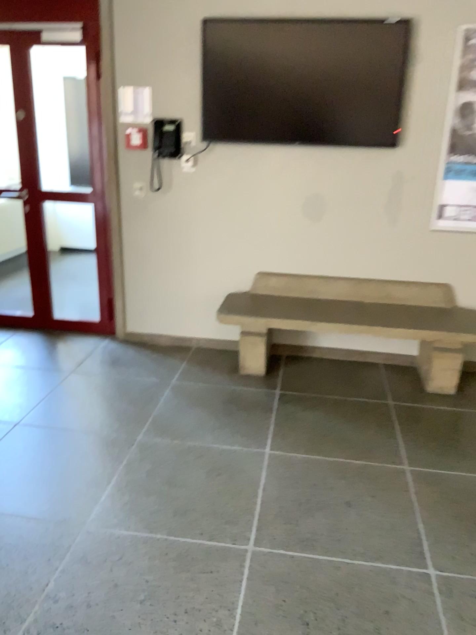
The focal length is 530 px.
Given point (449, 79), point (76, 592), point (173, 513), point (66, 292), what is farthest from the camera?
point (66, 292)

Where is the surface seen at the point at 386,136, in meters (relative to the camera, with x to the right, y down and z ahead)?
(0.93, -1.09, 3.32)

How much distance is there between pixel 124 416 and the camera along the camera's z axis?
3016 mm

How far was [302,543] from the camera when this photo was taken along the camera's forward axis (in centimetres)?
211

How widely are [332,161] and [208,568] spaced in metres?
2.57

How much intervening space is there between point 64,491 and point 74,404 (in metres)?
0.82

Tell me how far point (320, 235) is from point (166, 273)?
1152 mm

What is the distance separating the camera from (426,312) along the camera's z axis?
3430mm

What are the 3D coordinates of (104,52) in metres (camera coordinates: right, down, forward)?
(-0.88, -1.71, 3.53)

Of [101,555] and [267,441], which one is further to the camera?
[267,441]

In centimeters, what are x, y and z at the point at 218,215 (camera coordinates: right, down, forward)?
(-13, -67, 374)

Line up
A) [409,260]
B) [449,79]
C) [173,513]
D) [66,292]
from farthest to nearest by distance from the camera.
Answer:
[66,292] → [409,260] → [449,79] → [173,513]

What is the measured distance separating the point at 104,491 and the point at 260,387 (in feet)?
4.31

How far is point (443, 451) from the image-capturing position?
274 centimetres

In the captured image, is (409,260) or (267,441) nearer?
(267,441)

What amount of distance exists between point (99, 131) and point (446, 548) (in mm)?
3270

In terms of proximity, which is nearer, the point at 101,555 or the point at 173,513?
the point at 101,555

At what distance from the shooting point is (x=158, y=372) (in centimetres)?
358

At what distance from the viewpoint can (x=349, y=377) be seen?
3.57m

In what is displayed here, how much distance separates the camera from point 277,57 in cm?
329

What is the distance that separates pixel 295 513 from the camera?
7.46 ft

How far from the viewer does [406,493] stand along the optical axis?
2416mm

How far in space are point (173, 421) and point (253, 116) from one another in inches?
78.2
